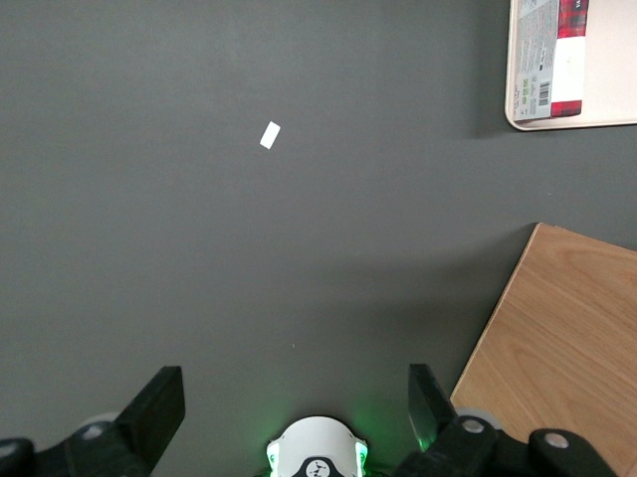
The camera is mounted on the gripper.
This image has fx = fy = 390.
<question>Less than 5 centimetres from the camera: is that where the spot at (490, 431) is?</question>
<answer>no</answer>
<question>For the spot at (539, 112) and the spot at (471, 191), which is farther from the camera?</question>
<answer>spot at (471, 191)</answer>
<question>Is the spot at (207, 267) less than 39 centimetres away from where the picture was taken?</question>
<answer>no</answer>
<question>how far away is the spot at (539, 112) from the spot at (415, 58)
(in cm) Leave out the unit.</question>
<answer>18.8</answer>
<question>How far would I have to move to get from the spot at (469, 107) to the spot at (490, 431) in a straight line? (in cm) Leave out the unit.</question>
<answer>57.1</answer>
